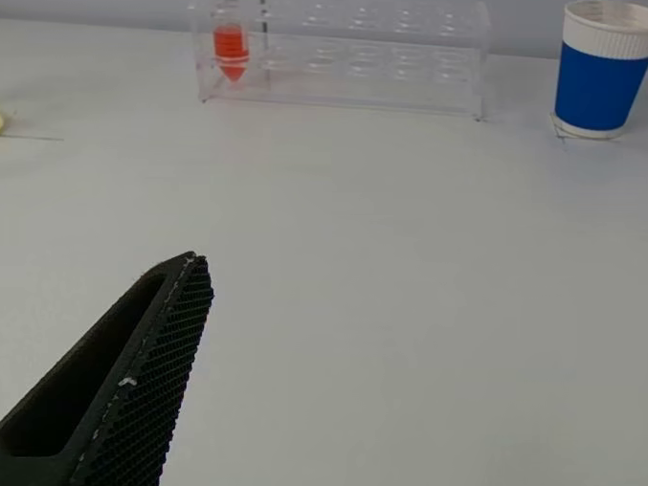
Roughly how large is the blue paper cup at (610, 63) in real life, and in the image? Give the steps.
Actual span ≈ 10.8 cm
Edges: (603, 138), (617, 2)
Span in the image = √((617 - 603)² + (138 - 2)²) = 137 px
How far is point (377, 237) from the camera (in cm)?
37.8
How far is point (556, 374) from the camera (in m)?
0.30
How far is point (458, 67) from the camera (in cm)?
59.5
